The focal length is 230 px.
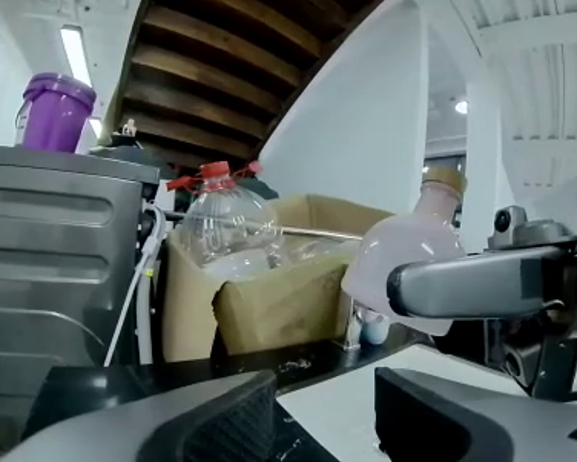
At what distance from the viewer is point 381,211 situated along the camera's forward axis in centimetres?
73.7

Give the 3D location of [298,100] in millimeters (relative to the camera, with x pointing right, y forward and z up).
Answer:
(60, 1901, 1136)

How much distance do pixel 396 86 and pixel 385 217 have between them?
964mm

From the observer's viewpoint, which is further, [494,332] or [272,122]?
[272,122]

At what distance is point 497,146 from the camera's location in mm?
1298

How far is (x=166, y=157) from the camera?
213.6cm

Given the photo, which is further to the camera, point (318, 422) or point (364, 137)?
point (364, 137)

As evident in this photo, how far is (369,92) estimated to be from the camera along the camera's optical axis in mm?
1327

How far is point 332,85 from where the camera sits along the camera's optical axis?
1656 millimetres

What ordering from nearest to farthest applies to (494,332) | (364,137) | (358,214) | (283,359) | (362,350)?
(494,332), (283,359), (362,350), (358,214), (364,137)

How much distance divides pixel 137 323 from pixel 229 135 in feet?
6.885

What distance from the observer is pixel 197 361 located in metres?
0.323

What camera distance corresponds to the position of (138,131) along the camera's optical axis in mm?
1816

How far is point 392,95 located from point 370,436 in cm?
151.3

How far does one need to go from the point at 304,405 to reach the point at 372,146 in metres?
1.318

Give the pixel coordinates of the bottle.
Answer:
[398,258]

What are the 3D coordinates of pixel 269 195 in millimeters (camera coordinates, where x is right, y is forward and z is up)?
(-126, 1515, 230)

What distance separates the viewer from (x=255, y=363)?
34.4 centimetres
